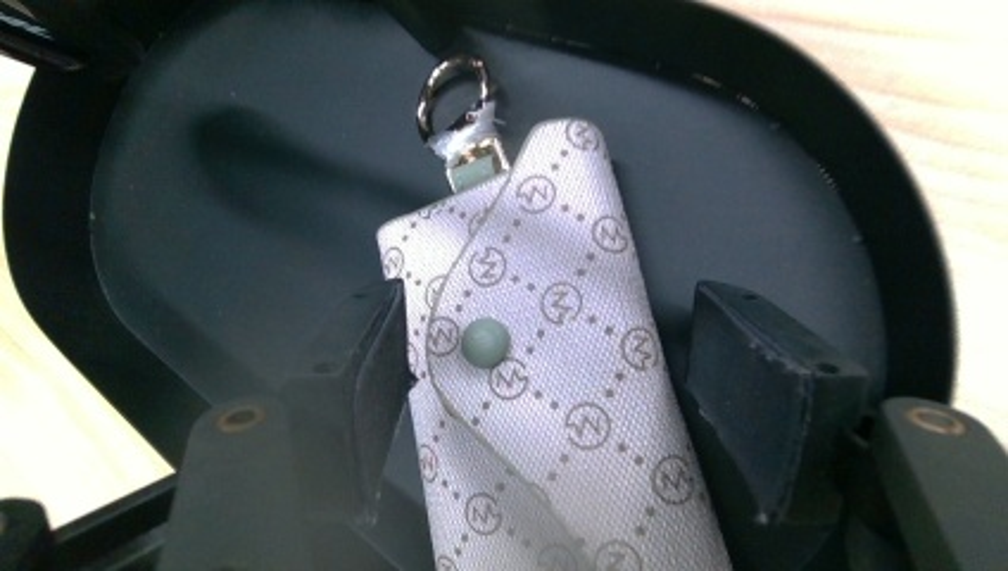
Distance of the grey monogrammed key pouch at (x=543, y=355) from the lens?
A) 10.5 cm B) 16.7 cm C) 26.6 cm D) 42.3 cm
A
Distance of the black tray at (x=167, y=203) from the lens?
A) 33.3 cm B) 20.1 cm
B
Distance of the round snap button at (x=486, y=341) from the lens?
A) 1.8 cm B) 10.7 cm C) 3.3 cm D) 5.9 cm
B
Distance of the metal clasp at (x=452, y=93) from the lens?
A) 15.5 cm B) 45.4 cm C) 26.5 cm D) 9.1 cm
A
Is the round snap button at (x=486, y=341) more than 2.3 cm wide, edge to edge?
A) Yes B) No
B
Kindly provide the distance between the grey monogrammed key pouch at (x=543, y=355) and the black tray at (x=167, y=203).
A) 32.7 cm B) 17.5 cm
B
